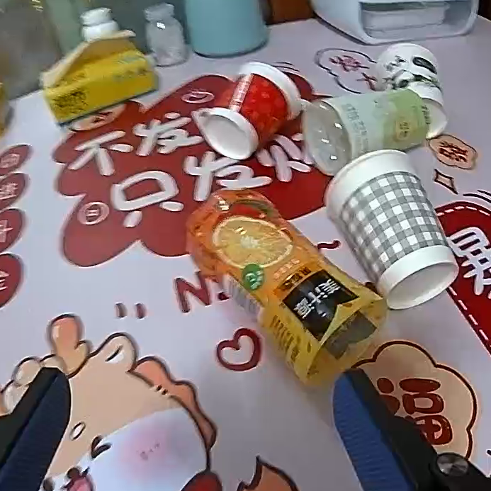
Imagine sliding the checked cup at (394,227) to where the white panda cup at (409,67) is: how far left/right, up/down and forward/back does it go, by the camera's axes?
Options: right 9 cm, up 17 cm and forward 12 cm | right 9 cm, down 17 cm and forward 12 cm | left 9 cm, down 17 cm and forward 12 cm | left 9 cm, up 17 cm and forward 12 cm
right 9 cm, up 17 cm and forward 12 cm
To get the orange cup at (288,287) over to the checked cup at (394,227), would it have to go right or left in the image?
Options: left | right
right
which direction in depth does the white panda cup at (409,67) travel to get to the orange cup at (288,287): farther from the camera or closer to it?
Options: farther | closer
closer
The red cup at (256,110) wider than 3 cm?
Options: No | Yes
Yes
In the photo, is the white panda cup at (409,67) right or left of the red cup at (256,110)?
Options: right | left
right
